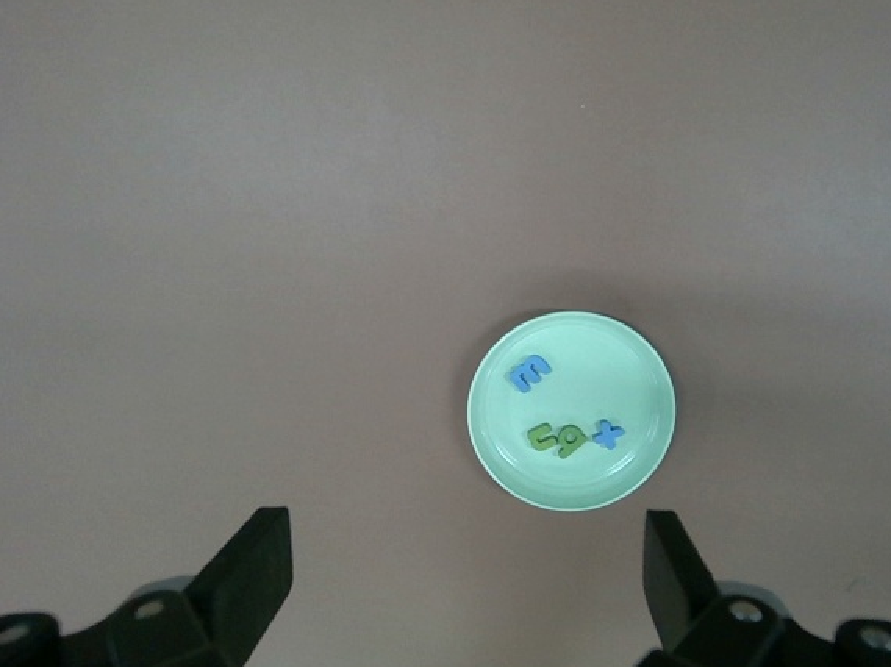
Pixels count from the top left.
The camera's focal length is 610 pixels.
Q: What's the minimum gripper opening that fits around the green plate, in cm?
A: About 19.9 cm
